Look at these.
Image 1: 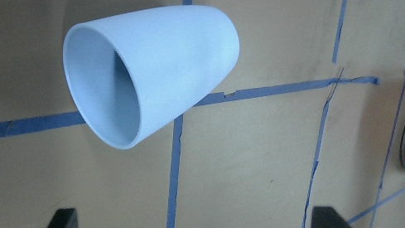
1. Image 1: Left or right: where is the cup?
left
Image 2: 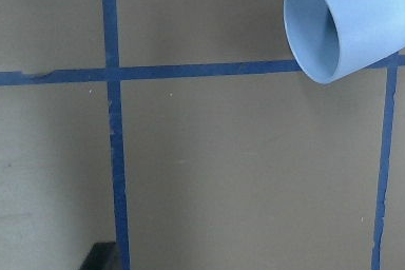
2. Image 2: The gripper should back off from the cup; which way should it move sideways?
left
